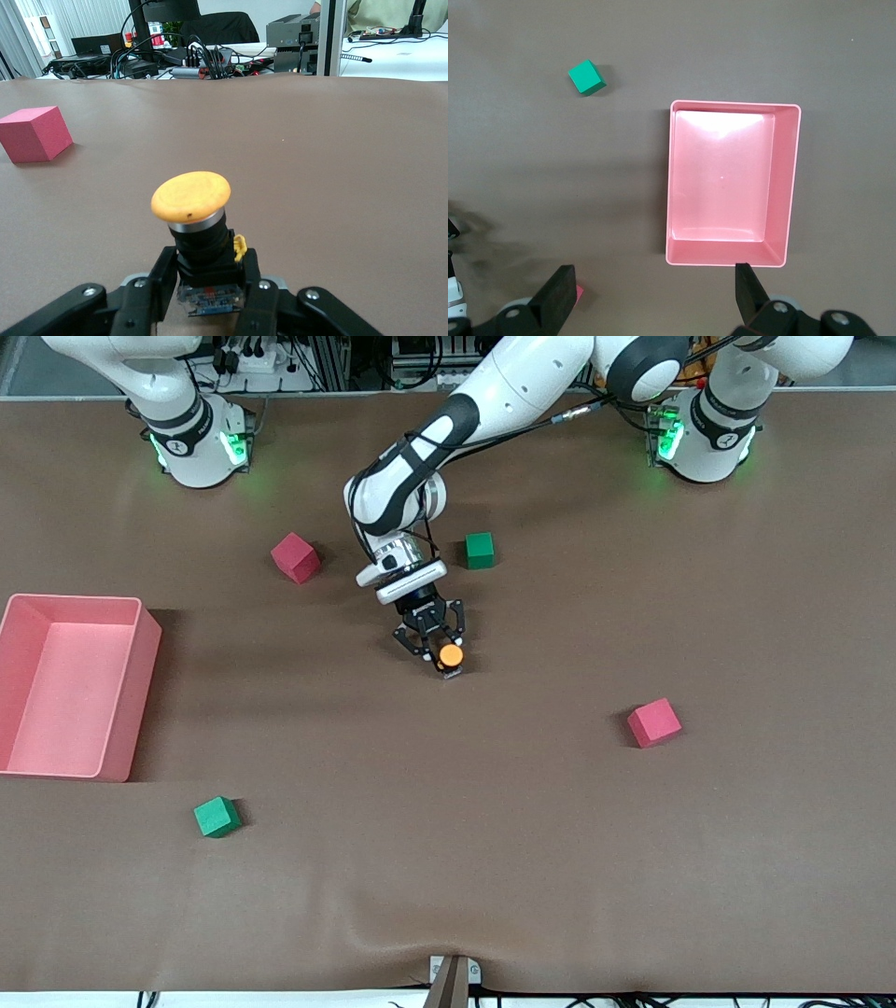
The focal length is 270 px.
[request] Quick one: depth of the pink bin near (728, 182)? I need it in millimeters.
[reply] 615 mm.
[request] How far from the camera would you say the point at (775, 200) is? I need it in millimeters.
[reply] 585 mm.
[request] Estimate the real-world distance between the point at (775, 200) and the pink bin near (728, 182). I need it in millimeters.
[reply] 108 mm.
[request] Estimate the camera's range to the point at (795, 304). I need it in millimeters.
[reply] 662 mm.
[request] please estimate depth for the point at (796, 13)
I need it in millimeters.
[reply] 562 mm.
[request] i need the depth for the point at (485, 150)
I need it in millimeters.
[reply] 602 mm.
